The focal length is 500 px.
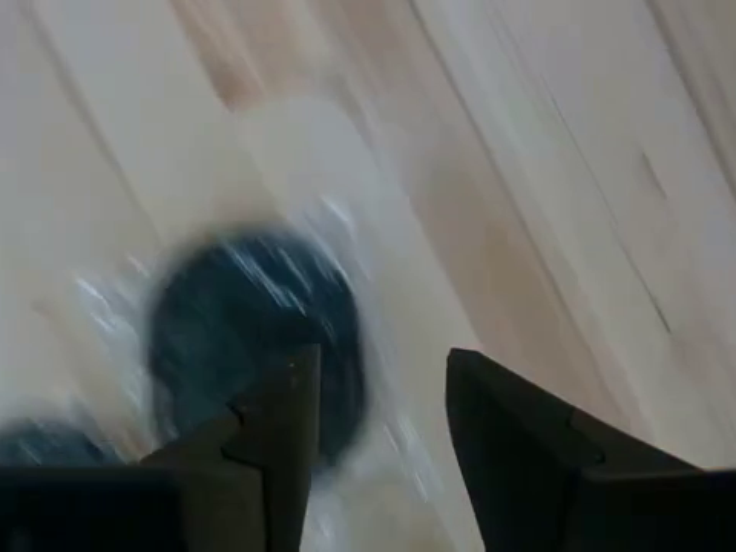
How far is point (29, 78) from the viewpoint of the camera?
172mm

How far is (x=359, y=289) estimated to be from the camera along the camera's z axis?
184mm

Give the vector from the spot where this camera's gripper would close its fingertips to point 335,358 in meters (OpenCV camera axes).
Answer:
(-0.016, 0.011, 0.074)

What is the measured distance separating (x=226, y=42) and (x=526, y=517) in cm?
17.6

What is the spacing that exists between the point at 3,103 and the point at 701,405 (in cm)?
28.2

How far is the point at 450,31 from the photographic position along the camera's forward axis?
18.5 cm

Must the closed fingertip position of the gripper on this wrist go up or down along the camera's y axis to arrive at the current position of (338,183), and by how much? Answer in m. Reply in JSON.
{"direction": "up", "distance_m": 0.053}

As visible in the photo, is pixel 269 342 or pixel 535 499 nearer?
pixel 535 499

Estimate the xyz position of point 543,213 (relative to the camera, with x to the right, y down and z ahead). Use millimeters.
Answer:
(65, -23, 190)

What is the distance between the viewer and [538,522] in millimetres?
68

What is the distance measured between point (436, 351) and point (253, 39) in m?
0.132

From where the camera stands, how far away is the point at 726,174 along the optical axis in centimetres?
19.6

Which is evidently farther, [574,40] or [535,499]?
[574,40]

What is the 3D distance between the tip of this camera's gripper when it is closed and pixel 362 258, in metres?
0.079

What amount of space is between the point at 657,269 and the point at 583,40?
89 millimetres

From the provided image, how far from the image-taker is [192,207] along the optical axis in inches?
7.01

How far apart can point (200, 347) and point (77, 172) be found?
0.254ft

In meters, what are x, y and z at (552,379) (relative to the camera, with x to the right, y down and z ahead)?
(0.069, 0.039, 0.191)

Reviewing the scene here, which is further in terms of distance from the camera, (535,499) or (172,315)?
(172,315)

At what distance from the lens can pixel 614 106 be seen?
19.1cm

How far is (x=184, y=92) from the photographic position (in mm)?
177

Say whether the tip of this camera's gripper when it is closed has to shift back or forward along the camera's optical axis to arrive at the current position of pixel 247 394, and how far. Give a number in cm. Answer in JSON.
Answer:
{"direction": "back", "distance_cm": 3.1}

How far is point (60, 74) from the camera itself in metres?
0.173

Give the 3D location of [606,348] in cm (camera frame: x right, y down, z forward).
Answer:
(8.9, 2.7, 19.3)

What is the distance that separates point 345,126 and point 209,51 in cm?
5.6
